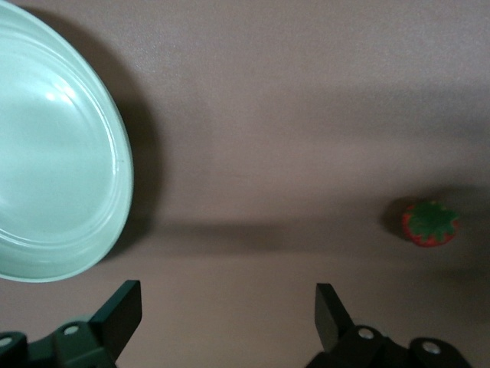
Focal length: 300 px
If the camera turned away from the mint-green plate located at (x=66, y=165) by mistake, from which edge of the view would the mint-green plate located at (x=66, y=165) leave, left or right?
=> left
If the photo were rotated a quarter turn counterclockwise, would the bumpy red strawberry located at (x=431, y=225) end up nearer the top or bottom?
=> top
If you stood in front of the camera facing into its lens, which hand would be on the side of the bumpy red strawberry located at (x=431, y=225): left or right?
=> left
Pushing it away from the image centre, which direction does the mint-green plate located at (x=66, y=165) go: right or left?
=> left
